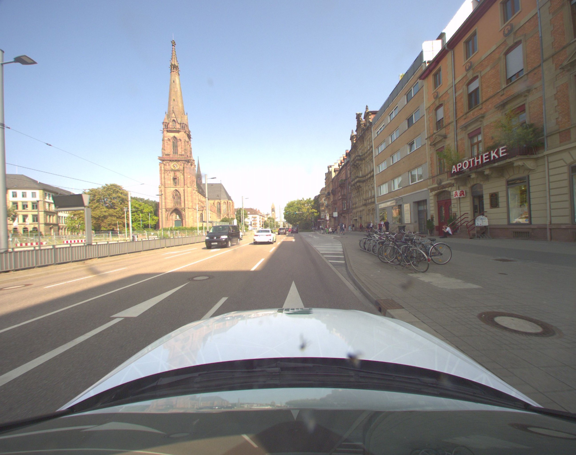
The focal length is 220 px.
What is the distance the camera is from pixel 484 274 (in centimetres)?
566

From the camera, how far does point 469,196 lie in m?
16.0

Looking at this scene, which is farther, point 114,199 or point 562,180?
point 114,199

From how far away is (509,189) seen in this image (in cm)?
1317

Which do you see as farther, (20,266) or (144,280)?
(20,266)

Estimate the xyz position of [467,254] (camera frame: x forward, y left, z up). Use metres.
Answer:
(9.49, -7.73, -1.20)

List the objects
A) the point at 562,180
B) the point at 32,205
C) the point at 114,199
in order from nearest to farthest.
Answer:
the point at 562,180 → the point at 114,199 → the point at 32,205

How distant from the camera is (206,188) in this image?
28.5 metres

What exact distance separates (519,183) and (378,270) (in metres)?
12.7

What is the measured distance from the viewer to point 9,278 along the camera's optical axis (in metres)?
8.02

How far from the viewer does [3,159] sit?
8502 mm

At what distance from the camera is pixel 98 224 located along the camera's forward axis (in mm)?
68622

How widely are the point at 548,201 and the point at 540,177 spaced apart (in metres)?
1.35

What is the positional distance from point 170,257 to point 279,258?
6893 millimetres

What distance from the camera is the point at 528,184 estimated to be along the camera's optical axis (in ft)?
39.4

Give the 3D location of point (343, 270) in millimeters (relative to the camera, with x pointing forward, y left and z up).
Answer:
(7390, -1754, -1502)

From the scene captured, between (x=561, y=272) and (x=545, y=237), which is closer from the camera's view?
(x=561, y=272)

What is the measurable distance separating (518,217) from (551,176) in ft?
9.99

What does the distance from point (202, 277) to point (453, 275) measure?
23.3 ft

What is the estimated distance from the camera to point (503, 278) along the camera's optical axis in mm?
5170

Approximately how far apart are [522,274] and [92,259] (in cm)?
1791

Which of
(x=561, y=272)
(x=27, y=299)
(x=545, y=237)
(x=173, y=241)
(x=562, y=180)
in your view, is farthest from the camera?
(x=173, y=241)

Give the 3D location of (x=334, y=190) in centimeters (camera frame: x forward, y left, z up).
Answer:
(6478, -1285, 1051)
